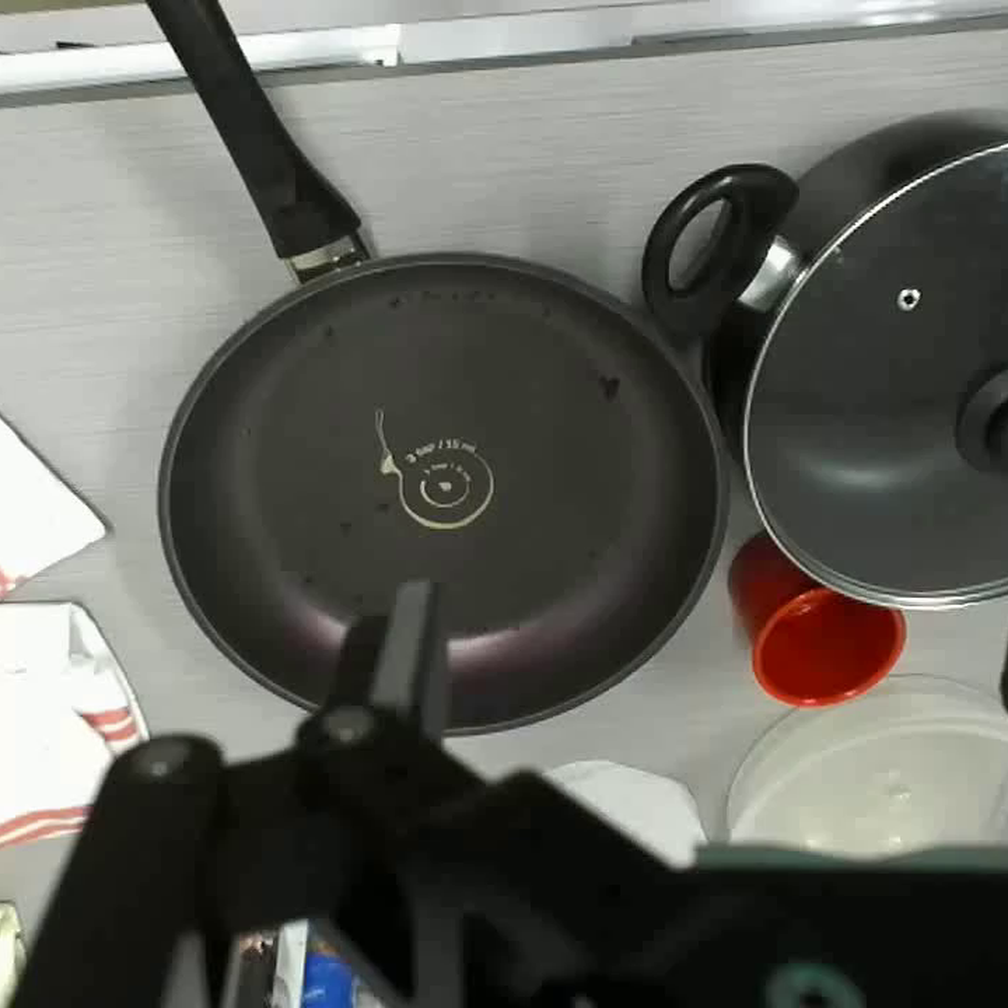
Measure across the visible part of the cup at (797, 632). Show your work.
Actual span ~ 10.6 cm
Edges: (731, 593), (880, 680)
Apparent span = sqrt((880 - 731)**2 + (680 - 593)**2) = 173 px
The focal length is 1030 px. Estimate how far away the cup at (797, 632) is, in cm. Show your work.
Distance from the camera = focal length * actual span / apparent span = 1030 * 10.6 / 173 = 63.1 cm
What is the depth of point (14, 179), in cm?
51.3
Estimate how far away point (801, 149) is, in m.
0.535
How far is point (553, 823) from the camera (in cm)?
9.2
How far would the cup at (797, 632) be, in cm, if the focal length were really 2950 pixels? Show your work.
Distance from the camera = focal length * actual span / apparent span = 2950 * 10.6 / 173 = 180.8 cm
